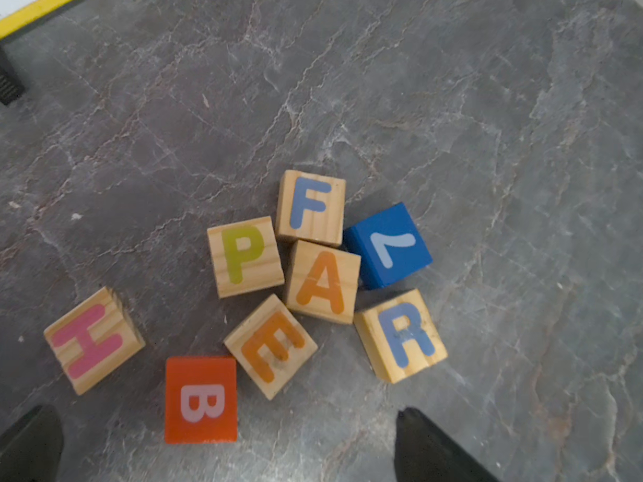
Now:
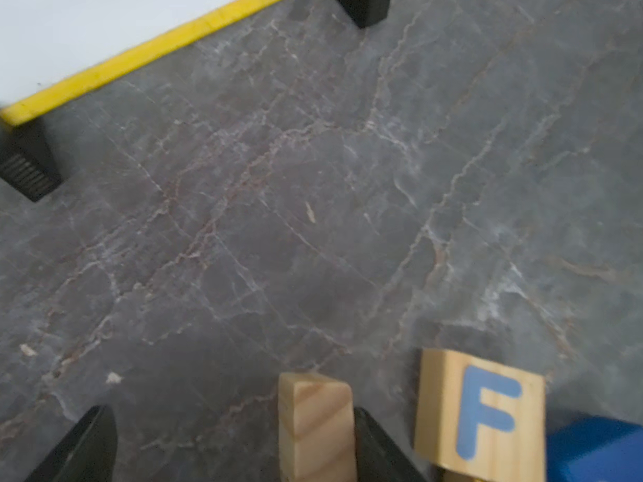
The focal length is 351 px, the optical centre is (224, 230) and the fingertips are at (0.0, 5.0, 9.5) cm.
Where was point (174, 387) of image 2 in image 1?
[118, 218]
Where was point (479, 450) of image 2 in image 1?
[303, 223]
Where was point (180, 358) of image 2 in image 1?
[120, 200]
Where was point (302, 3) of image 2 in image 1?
out of view
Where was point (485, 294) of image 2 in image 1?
[323, 144]
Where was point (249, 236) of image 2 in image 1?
[163, 119]
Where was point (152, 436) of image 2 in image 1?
[105, 248]
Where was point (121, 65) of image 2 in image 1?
out of view
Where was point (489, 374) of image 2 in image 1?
[311, 181]
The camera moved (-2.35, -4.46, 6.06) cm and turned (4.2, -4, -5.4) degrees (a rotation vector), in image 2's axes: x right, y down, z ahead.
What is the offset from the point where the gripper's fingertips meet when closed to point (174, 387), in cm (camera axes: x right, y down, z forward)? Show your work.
In image 1: (118, 218)
Lens distortion: small
Corrected for the turn = (118, 218) rotated by (-4.2, 4, 5.4) degrees = (145, 235)
Disparity in y = 235 - 387 = -152 px
Pixels from centre = 235 - 230 = 5 px
Depth = (focal length * move down - pixels from centre * move ahead) / disparity = (351 * (-4.46) - 5 * 6.06) / (-152) = (-1565.46 - 30.3) / (-152) = -1595.76 / (-152) = 10.5 cm
Right of the camera ≈ -1.5 cm
Down from the camera ≈ 4.4 cm
Offset = (right, down, depth) - fingertips = (-1.5, 4.4, 10.5) - (0.0, 5.0, 9.5) = (-1.5, -0.6, 1.0) cm
Is that point where the fingertips would close? maybe
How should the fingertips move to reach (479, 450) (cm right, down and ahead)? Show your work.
In image 1: (303, 223)
Lens distortion: small
Corrected for the turn = (303, 223) rotated by (-4.2, 4, 5.4) degrees = (328, 258)
Disparity in y = 258 - 450 = -192 px
Pixels from centre = 258 - 230 = 28 px
Depth = (focal length * move down - pixels from centre * move ahead) / disparity = (351 * (-4.46) - 28 * 6.06) / (-192) = (-1565.46 - 169.68) / (-192) = -1735.14 / (-192) = 9.0 cm
Right of the camera ≈ 6.6 cm
Down from the camera ≈ 5.3 cm
Offset = (right, down, depth) - fingertips = (6.6, 5.3, 9.0) - (0.0, 5.0, 9.5) = (6.6, 0.3, -0.5) cm
Is that point where the fingertips would close? no
